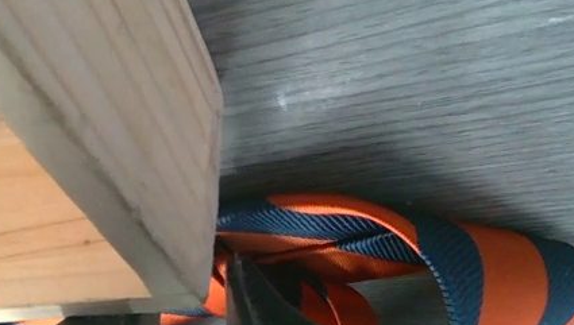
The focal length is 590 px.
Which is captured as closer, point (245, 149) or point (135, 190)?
point (135, 190)

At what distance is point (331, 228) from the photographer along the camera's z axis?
0.480 ft

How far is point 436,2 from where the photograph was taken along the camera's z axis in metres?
0.10

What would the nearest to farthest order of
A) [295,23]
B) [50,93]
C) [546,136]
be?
[50,93], [295,23], [546,136]

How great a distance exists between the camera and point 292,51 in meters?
0.11

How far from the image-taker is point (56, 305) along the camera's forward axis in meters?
0.09

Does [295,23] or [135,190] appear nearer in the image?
[135,190]

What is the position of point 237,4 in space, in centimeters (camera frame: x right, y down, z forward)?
(-0.9, -2.8, 10.3)

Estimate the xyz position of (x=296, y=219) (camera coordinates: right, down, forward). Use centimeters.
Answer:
(0.2, 1.4, 14.4)

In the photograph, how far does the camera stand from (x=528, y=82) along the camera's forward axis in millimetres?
120

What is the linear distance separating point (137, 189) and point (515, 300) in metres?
0.11

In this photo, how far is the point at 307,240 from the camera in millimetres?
150

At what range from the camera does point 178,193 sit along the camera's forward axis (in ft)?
0.26

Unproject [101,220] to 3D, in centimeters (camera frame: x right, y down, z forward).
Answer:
(-2.2, 0.7, 6.5)

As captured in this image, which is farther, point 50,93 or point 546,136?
point 546,136

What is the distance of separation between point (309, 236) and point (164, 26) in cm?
7.9

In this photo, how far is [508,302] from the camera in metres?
0.15

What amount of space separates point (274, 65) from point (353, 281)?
74mm

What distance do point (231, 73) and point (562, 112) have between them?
67 mm

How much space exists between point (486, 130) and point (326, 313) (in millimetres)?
64

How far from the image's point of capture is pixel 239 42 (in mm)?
110

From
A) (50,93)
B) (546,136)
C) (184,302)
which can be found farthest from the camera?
(546,136)
